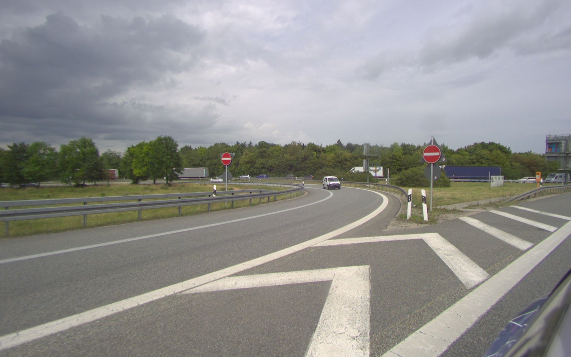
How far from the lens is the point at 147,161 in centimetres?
7340

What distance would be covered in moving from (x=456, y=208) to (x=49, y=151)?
9585 centimetres

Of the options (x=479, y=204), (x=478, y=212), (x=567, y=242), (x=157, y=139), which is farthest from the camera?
(x=157, y=139)

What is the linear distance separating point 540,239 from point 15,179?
102 meters

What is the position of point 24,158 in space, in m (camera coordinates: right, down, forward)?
(-68.09, -4.37, 78.26)

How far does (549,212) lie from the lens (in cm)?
1200

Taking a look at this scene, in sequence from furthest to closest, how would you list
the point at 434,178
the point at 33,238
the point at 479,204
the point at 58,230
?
the point at 434,178 > the point at 479,204 > the point at 58,230 > the point at 33,238

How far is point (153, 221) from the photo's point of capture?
11.0 m

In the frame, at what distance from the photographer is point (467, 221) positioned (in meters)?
9.46

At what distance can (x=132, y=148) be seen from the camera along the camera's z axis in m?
77.7

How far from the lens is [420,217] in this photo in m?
10.3

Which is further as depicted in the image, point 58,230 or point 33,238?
point 58,230

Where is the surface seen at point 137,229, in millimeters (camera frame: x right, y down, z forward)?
(-4338, 1583, 8910)

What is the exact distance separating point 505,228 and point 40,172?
96.5 metres

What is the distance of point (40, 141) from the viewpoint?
78554 mm

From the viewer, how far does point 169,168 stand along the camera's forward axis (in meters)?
72.9

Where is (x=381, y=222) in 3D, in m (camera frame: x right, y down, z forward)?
(3.17, 1.45, 9.39)

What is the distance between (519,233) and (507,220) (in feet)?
7.66

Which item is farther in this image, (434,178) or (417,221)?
(434,178)

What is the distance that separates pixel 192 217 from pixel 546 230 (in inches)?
452

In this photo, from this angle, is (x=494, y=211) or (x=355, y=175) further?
(x=355, y=175)

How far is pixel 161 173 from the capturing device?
2900 inches

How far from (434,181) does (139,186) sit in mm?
66819
